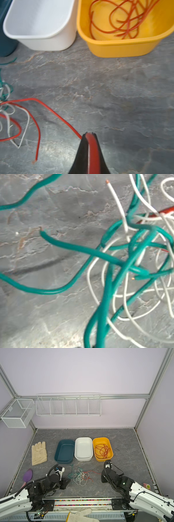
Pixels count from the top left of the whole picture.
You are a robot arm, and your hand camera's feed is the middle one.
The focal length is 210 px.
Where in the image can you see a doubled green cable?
[100,337]

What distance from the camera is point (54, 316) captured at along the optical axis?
166 mm

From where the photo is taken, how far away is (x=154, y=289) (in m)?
0.228

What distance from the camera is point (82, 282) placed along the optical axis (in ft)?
0.598

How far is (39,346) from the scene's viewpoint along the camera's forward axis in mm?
158

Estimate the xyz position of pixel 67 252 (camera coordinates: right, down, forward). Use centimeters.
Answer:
(-1.6, -0.8, 17.7)

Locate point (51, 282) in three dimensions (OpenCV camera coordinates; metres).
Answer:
(-0.028, 0.015, 0.167)

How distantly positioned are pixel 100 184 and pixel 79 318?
11.7 centimetres

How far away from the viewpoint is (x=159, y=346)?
227mm

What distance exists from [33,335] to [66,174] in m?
0.125

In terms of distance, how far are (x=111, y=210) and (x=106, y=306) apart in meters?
0.140

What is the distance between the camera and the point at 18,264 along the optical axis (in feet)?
0.503

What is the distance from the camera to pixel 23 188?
16.0cm

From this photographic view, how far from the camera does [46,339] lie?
0.161 m
